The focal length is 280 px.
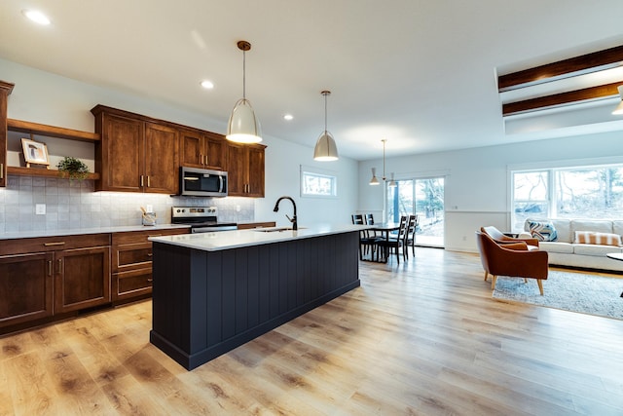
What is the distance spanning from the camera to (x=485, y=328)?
8.63 feet

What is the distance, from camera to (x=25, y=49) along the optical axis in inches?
105

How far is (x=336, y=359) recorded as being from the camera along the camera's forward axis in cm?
212

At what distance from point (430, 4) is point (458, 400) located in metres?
2.66

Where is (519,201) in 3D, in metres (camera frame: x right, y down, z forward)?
(4.92, -0.16, 6.61)

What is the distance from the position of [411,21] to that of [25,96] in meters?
3.95

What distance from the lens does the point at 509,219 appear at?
21.9 feet

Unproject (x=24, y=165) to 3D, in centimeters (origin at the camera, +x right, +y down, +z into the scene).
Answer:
(-304, -45, 296)

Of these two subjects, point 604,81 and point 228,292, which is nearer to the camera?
point 228,292

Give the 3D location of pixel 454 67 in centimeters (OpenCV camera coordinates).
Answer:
(152, -150, 298)

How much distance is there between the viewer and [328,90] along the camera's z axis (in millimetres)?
3529

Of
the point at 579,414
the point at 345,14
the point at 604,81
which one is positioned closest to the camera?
the point at 579,414

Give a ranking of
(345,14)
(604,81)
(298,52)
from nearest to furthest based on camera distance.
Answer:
1. (345,14)
2. (298,52)
3. (604,81)

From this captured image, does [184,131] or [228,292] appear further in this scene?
[184,131]

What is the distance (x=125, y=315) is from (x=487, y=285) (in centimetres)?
463

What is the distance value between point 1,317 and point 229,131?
2577 mm

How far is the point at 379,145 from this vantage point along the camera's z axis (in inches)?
264

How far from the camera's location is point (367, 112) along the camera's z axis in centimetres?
437

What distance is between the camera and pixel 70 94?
3.28 metres

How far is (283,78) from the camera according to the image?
3.22 metres

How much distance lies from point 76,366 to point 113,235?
1.45 metres

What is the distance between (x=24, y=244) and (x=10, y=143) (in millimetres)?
1172

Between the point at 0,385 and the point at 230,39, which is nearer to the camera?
the point at 0,385
